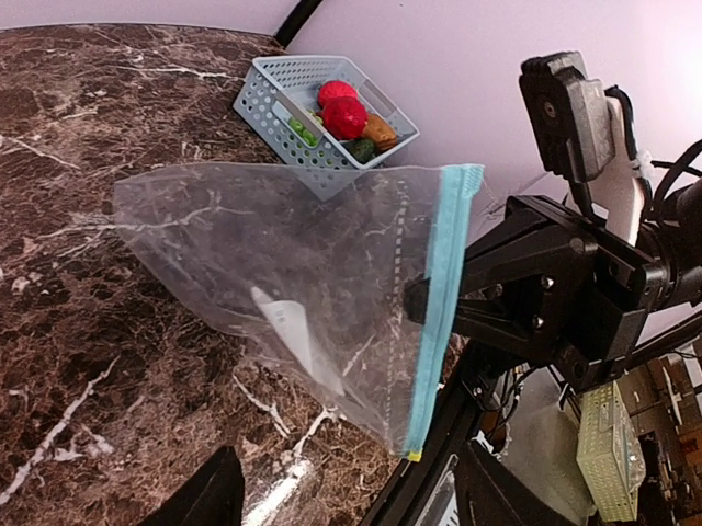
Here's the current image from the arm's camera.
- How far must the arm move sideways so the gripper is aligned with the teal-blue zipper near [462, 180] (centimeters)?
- right: 4.1 centimeters
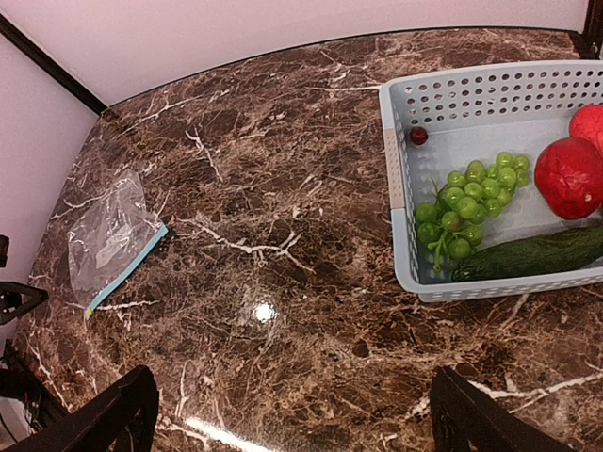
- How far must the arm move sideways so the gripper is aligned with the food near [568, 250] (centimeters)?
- right: 22.4 centimeters
